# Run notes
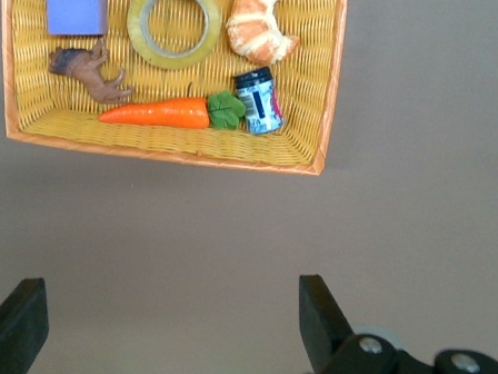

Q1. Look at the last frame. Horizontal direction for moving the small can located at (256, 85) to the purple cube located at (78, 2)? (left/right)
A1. left

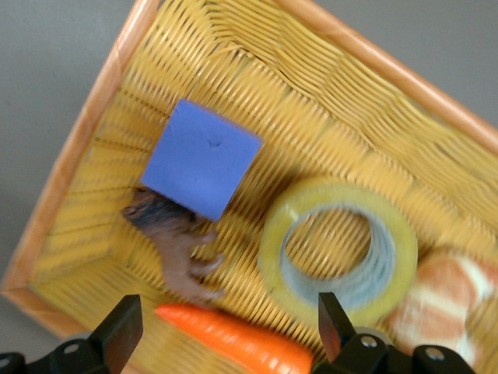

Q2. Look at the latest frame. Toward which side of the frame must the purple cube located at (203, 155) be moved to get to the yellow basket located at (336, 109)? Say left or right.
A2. right

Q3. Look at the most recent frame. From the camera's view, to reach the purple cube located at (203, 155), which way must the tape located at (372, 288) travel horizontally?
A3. left

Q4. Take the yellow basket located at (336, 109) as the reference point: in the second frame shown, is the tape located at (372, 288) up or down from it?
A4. down

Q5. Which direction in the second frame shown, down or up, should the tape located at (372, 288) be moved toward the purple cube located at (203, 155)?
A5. up

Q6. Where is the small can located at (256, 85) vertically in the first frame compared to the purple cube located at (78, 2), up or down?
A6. down

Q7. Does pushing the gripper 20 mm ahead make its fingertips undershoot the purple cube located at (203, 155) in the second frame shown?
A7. yes

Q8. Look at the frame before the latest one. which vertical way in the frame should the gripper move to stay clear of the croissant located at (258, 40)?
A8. down

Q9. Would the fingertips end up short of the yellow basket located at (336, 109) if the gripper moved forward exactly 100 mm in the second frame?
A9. no

